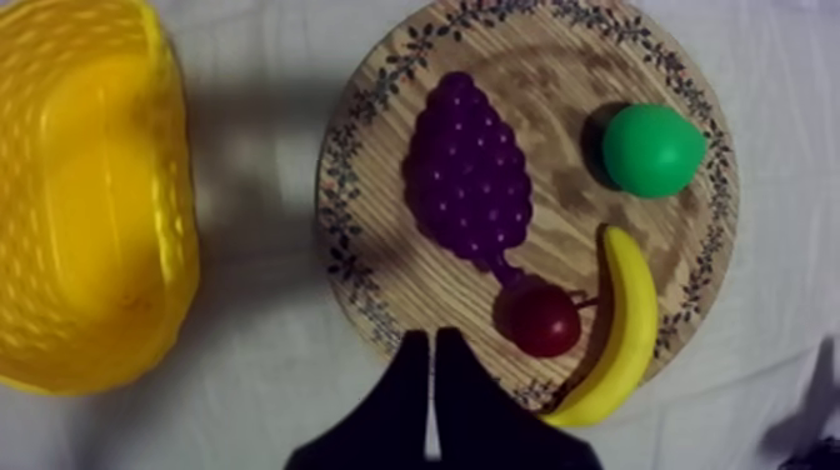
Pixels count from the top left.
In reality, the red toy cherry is 4.7 centimeters wide.
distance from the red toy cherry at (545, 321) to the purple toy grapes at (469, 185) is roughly 10.1 centimeters
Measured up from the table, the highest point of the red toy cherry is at 4.5 centimeters.
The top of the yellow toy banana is 4.4 centimeters above the table.
